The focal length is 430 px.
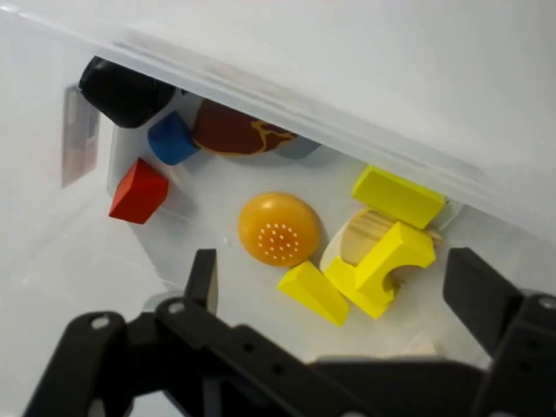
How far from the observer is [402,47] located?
285mm

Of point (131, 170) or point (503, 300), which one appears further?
point (131, 170)

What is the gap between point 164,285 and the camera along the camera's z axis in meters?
0.45

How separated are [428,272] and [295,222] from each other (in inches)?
4.98

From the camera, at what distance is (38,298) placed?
497mm

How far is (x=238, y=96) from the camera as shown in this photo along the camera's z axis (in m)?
0.29

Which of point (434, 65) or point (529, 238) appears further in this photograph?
point (529, 238)

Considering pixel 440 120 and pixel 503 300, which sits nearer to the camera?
pixel 503 300

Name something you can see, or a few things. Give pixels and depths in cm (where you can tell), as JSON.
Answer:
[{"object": "orange bun", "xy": [278, 229], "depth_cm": 35.2}, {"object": "clear bowl", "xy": [48, 232]}, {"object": "red block", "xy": [140, 191], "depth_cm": 33.5}]

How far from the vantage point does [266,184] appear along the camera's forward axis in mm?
355

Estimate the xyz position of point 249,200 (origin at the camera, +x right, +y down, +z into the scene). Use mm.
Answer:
(-25, -7, 366)

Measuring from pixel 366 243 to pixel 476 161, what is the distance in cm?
10.2

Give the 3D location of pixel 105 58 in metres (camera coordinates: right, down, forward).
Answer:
(-0.112, -0.098, 0.272)

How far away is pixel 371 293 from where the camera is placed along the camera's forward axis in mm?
355

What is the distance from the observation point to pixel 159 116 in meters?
0.33

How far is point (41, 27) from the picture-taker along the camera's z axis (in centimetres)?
31.5

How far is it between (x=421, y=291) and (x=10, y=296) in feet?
1.55

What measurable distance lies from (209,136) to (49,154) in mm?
168
